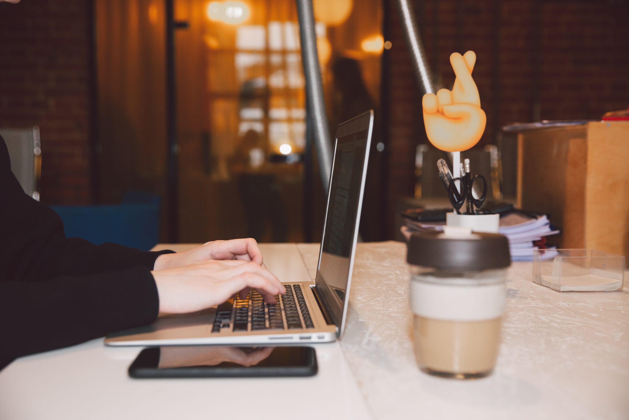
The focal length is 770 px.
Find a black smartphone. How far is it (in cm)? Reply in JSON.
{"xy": [223, 361], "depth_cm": 66.6}
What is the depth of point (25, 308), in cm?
69.6
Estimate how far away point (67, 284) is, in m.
0.71
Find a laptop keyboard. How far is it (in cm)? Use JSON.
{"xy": [263, 312], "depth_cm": 79.4}
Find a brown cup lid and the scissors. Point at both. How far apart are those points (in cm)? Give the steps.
Brown cup lid: pixel (459, 250), depth ≈ 61.3 cm
Scissors: pixel (466, 191), depth ≈ 96.1 cm
Offset across the image ≈ 9.4 cm
Depth offset = 96.1 - 61.3 = 34.8 cm
Distance = √(offset across the image² + depth offset²) = √(9.4² + 34.8²) = 36.0 cm
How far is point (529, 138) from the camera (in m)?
1.32
